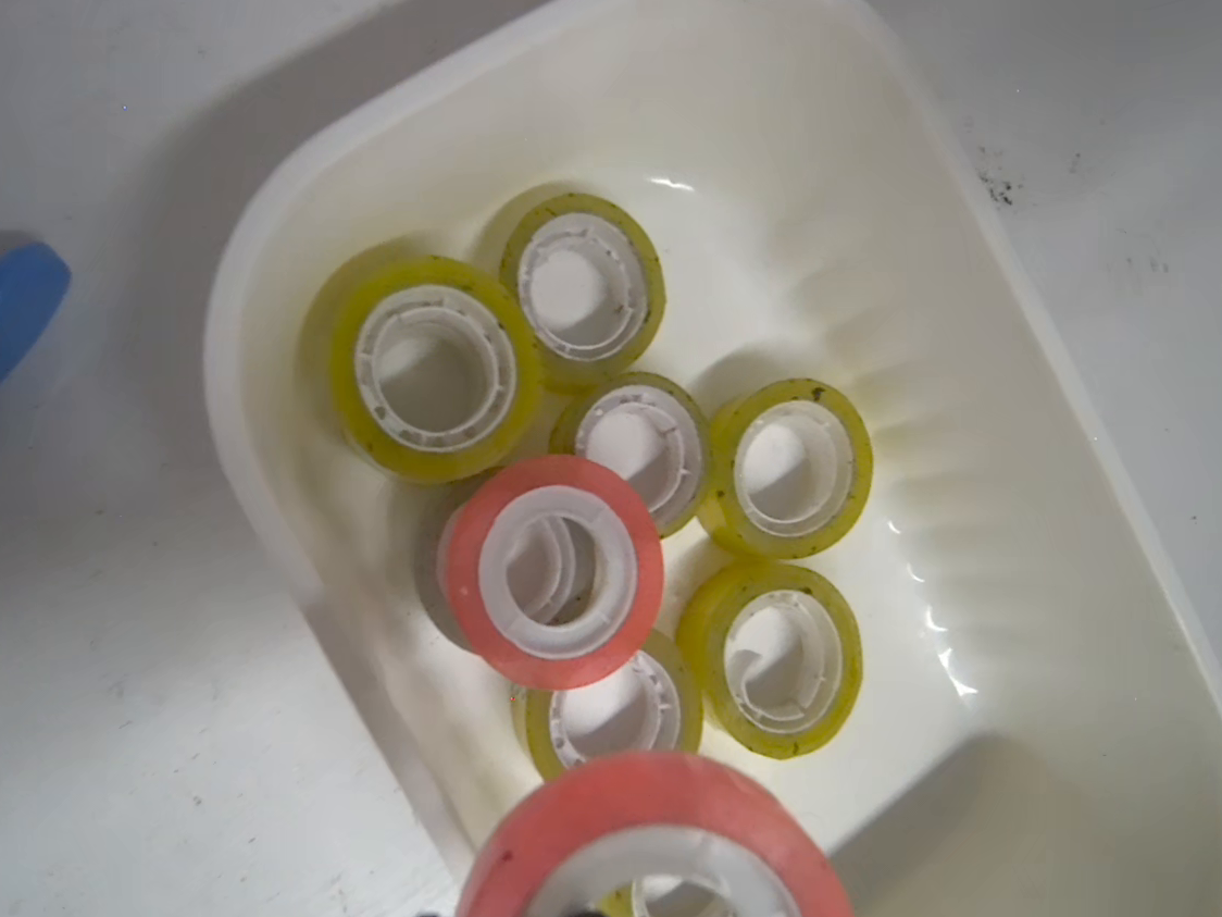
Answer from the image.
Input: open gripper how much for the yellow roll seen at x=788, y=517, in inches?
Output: 1.8 inches
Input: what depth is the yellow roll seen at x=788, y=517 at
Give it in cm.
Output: 21.3 centimetres
